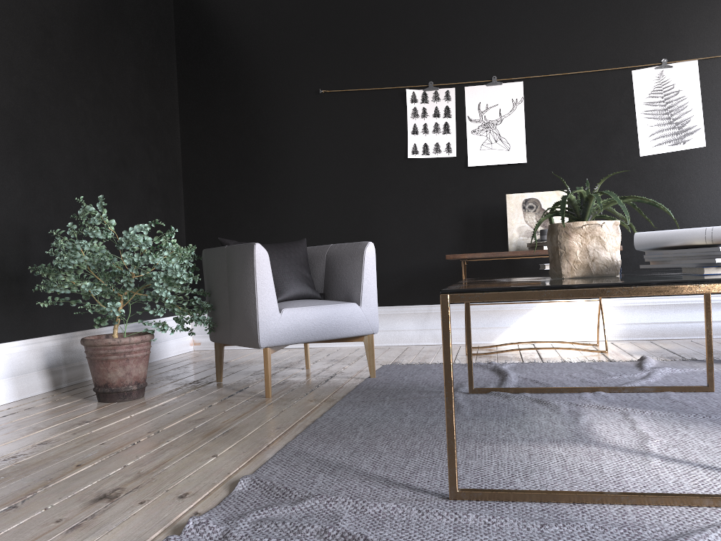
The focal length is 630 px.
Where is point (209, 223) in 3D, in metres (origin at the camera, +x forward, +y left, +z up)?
(5.60, 1.33, 0.41)

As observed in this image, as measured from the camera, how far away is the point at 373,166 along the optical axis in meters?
5.29

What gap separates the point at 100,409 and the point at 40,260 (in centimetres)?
119

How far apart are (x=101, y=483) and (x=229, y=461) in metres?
0.41

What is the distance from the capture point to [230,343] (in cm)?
352

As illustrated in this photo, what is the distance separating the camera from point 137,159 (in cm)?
494

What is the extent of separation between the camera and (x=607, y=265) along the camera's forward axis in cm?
217

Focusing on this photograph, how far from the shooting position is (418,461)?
2.03 m

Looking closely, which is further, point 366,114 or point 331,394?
point 366,114

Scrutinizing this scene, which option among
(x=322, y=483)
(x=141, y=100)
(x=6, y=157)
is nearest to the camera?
(x=322, y=483)

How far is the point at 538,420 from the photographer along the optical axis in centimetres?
248

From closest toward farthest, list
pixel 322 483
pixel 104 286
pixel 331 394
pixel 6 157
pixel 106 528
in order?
1. pixel 106 528
2. pixel 322 483
3. pixel 331 394
4. pixel 6 157
5. pixel 104 286

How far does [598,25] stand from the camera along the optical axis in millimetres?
4924

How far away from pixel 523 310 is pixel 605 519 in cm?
361

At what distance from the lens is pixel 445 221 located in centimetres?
517

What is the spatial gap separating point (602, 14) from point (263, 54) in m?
2.75

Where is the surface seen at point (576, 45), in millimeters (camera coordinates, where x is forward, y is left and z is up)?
(4961, -1675, 1746)

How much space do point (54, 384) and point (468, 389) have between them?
2472 millimetres

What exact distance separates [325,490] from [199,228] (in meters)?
4.17

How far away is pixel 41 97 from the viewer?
391 centimetres

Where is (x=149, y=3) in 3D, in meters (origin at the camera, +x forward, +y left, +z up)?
(5.24, 1.73, 2.18)

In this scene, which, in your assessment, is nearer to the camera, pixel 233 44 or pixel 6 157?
pixel 6 157

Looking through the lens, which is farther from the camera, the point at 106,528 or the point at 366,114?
the point at 366,114
